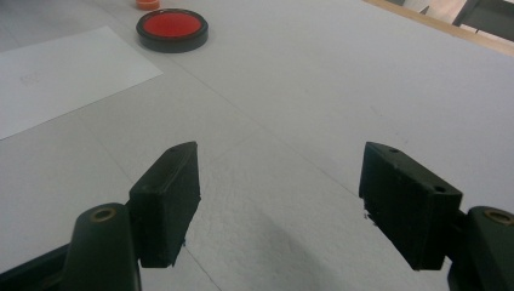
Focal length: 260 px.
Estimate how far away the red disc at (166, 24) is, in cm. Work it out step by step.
True size: about 5.5 cm
Edges: (143, 24), (200, 24)
Size in the image = 200 - 143 = 57 px
Distance from the camera = focal length * true size / size in the image = 260 * 5.5 / 57 = 25.1 cm
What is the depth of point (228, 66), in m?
0.241
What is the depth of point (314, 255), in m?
0.134
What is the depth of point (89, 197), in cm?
14.6
